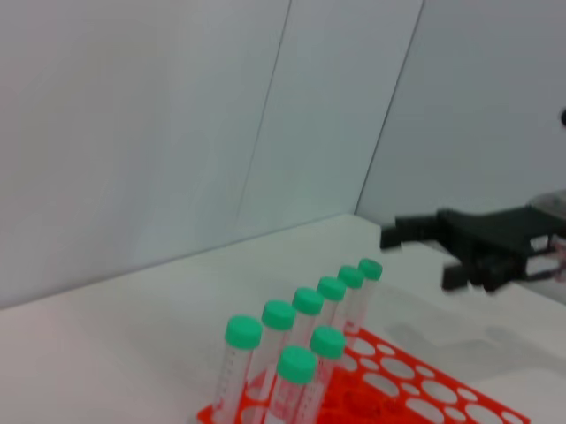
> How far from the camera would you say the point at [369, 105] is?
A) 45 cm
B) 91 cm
B
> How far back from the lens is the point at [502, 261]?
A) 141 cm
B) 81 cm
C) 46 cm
C
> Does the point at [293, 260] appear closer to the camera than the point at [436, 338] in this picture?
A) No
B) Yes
A
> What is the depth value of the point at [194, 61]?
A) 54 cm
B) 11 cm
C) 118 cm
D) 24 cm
A
